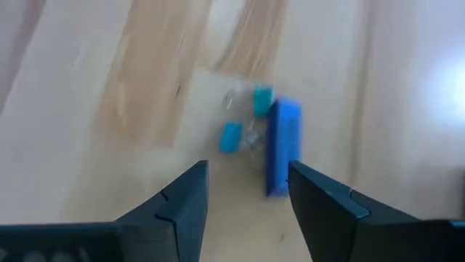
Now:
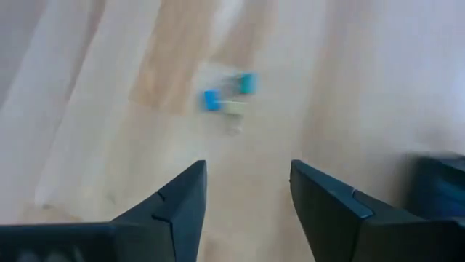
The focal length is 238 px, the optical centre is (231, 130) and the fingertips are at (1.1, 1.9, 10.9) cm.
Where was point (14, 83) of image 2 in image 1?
out of view
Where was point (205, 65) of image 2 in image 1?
[203, 75]
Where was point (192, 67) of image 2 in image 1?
[183, 77]
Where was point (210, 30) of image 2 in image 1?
[206, 30]
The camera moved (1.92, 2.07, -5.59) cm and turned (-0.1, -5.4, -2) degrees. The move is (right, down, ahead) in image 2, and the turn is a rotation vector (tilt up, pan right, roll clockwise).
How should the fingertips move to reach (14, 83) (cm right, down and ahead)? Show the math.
In image 1: out of view, so can't triangulate
Depth by eye ≈ 19.2 cm
Right of the camera ≈ -17.7 cm
Down from the camera ≈ -3.8 cm
Offset = (right, down, depth) - fingertips = (-17.7, -3.8, 19.2) - (1.1, 1.9, 10.9) = (-18.8, -5.7, 8.3) cm
Between the fingers? no
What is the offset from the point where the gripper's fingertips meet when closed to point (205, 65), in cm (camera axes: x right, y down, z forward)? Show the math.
In image 1: (203, 75)
Lens distortion: small
Without the rotation = (203, 75) rotated by (0.1, 5.4, 2) degrees = (227, 74)
Parallax in x = 227 - 205 = 22 px
Pixels from centre = 227 - 231 = -4 px
Depth = (focal length * move right - pixels from centre * move ahead) / parallax = (238 * 1.92 - (-4) * (-5.59)) / 22 = (456.96 - 22.36) / 22 = 434.6 / 22 = 19.8 cm
Right of the camera = (x - centre x) * depth / focal length = (205 - 231) * 19.8 / 238 = -2.2 cm
Down from the camera = (y - centre y) * depth / focal length = (65 - 130) * 19.8 / 238 = -5.4 cm
Offset = (right, down, depth) - fingertips = (-2.2, -5.4, 19.8) - (1.1, 1.9, 10.9) = (-3.3, -7.3, 8.9) cm
Between the fingers? no
